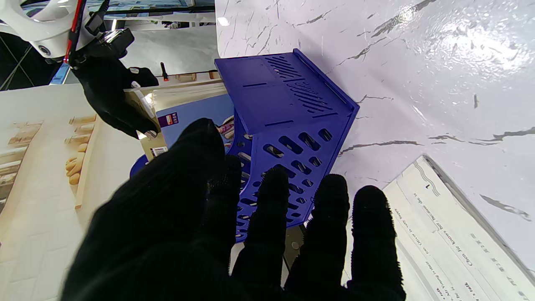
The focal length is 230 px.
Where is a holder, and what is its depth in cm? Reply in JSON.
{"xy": [288, 104], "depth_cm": 25.6}
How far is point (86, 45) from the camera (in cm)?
28.2
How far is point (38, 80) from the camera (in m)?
4.006
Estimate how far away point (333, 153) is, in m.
0.298
